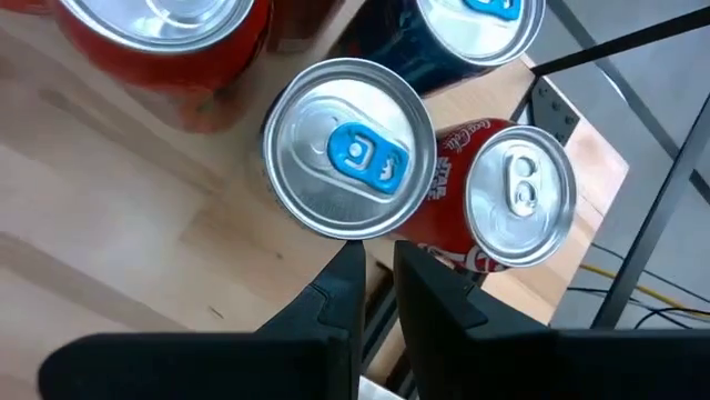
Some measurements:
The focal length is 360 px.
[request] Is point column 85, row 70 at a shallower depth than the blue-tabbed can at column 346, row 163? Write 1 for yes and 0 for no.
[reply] 0
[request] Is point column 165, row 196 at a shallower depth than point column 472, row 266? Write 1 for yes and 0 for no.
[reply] 0
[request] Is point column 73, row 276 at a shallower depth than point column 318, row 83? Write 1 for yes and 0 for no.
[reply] 0
